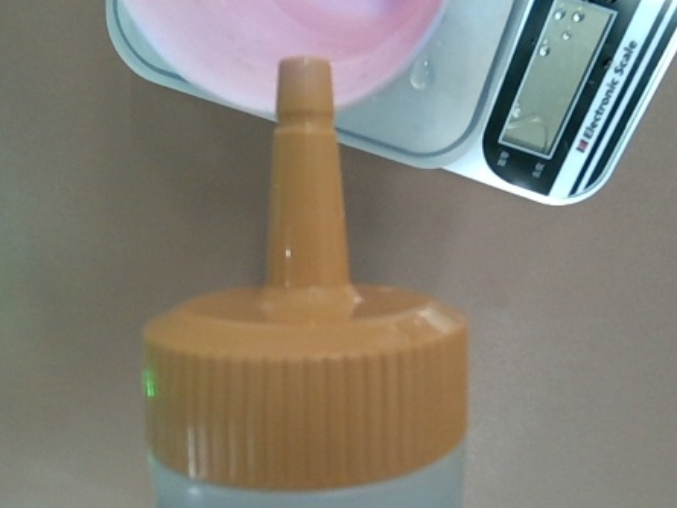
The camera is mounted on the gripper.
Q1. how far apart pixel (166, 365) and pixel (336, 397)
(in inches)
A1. 0.9 in or so.

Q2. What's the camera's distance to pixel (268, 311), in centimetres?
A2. Around 8.3 cm.

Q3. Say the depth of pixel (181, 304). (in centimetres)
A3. The depth is 33.8 cm.

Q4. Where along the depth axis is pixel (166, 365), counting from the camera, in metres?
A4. Estimated at 0.077 m.

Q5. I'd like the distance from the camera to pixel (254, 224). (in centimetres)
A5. About 30.1 cm.

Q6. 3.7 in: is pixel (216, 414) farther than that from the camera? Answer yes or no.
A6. No.

